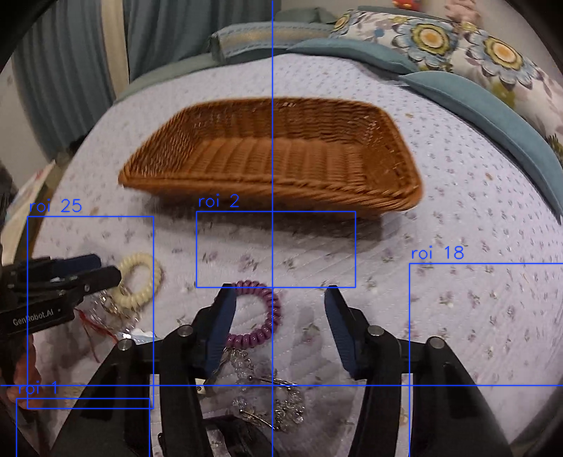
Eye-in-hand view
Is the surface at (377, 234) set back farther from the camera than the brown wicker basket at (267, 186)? yes
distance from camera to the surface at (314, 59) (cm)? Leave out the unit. 46.1
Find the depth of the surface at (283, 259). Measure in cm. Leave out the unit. 16.7
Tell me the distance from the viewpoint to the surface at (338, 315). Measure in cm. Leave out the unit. 9.5
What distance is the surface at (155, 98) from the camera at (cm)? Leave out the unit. 28.9
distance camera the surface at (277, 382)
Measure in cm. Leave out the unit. 11.8
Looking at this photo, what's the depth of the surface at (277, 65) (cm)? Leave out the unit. 39.1
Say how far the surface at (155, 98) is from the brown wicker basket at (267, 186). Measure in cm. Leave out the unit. 34.5
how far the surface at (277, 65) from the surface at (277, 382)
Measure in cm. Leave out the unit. 56.2
